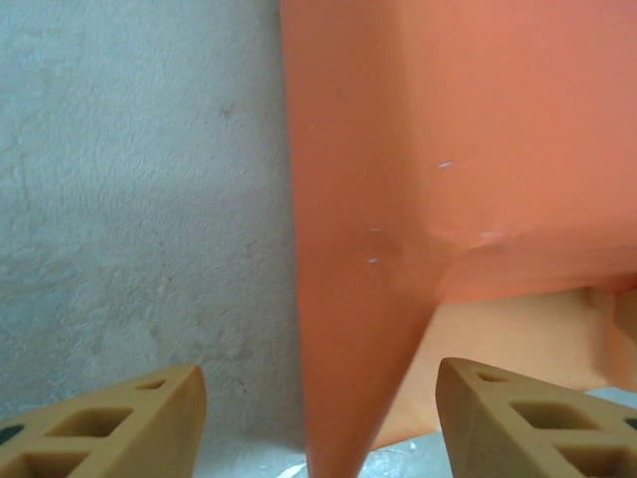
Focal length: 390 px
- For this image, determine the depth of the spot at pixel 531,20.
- Looks like 81 millimeters.
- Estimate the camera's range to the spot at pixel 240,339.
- Roughly 121 millimeters.
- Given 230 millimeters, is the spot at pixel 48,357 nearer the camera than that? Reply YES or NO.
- YES.
